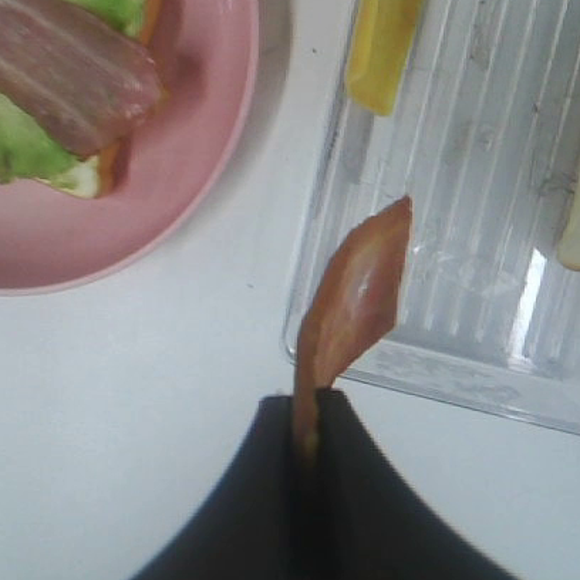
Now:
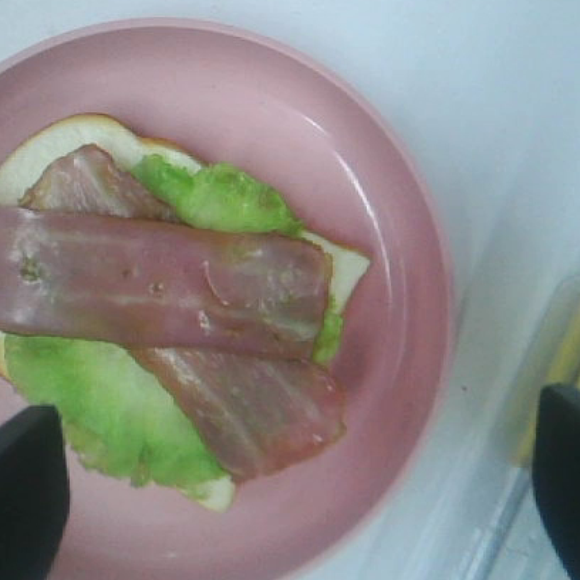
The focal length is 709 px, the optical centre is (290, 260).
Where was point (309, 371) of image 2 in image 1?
[120, 44]
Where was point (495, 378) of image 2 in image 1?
[344, 33]
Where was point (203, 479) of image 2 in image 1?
[64, 169]
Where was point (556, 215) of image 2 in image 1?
out of view
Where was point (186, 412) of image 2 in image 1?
[27, 110]
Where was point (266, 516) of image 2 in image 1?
[148, 203]
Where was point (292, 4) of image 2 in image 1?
out of view
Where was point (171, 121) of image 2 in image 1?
out of view
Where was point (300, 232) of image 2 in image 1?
out of view
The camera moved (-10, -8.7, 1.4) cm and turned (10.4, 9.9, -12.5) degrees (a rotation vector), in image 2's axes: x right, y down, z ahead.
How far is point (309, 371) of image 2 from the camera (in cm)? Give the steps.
Same point in image 1: (120, 44)
Lens distortion: small
Without the rotation = (120, 44) rotated by (-10.4, -9.9, 12.5) degrees = (33, 126)
Parallax in x = 33 − 309 = -276 px
Pixels from centre = 33 − 290 = -257 px
Depth = (focal length × move right − pixels from centre × move ahead) ÷ parallax = (709 × (-10) − (-257) × 1.4) ÷ (-276) = (-7090 − (-359.8)) ÷ (-276) = -6730.2 ÷ (-276) = 24.4 cm
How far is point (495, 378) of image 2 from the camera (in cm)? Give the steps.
Same point in image 1: (344, 33)
Lens distortion: small
Without the rotation = (344, 33) rotated by (-10.4, -9.9, 12.5) degrees = (254, 171)
Parallax in x = 254 − 495 = -241 px
Pixels from centre = 254 − 290 = -36 px
Depth = (focal length × move right − pixels from centre × move ahead) ÷ parallax = (709 × (-10) − (-36) × 1.4) ÷ (-241) = (-7090 − (-50.4)) ÷ (-241) = -7039.6 ÷ (-241) = 29.2 cm
